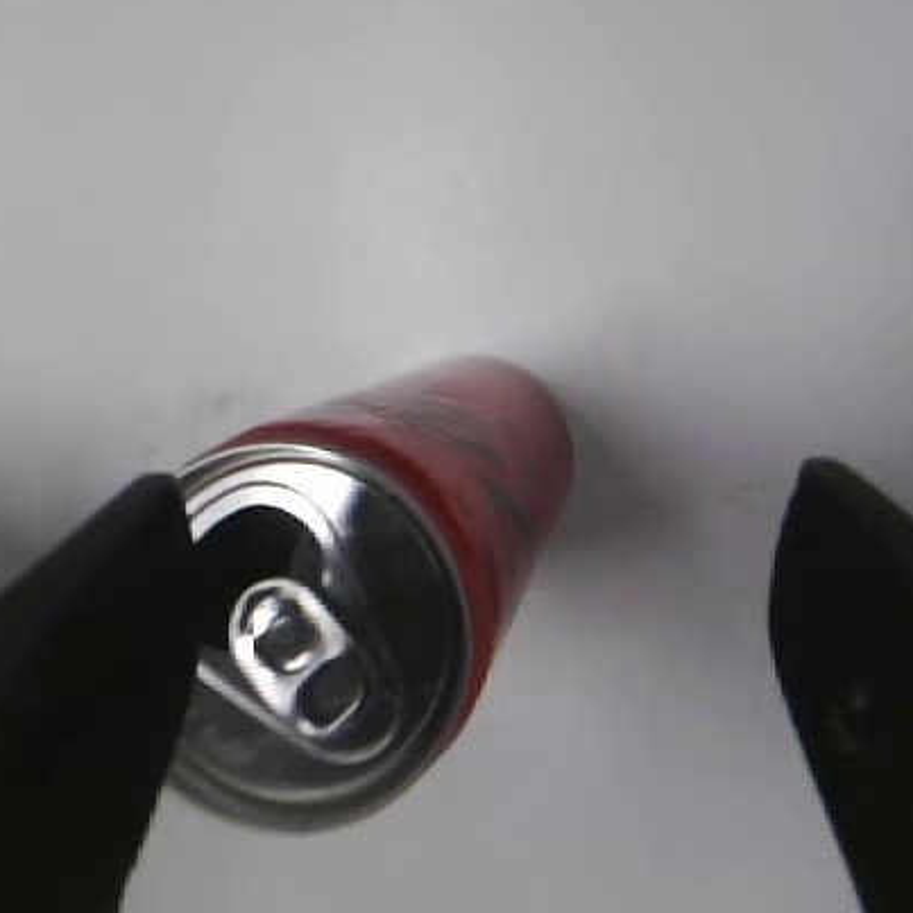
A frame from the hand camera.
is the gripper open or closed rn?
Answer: The gripper is open, with a wide gap between its fingers.
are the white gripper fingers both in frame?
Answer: Both fingers are in frame, but they're black, not white.
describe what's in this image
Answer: A red drink can with a silver top and pull tab stands on a plain pale grey-white surface, seen from above between two black gripper fingers.
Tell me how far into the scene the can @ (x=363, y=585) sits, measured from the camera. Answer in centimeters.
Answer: It's roughly 12.9 centimeters from the lens.
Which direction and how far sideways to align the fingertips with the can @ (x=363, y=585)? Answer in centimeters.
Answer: 1.4 centimeters left, approximately.
